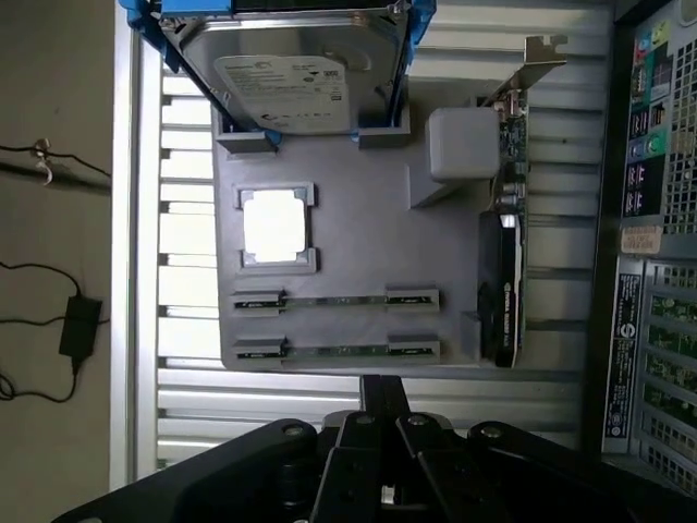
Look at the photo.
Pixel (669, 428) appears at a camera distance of 10.7 inches.
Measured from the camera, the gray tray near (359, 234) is 12.3 inches away.
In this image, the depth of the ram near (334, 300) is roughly 12.3 inches.
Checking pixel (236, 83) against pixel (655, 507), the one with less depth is pixel (655, 507).
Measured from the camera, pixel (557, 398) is 12.8 inches away.
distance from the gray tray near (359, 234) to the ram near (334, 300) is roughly 2.0 inches
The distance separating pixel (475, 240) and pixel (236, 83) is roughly 7.5 inches.
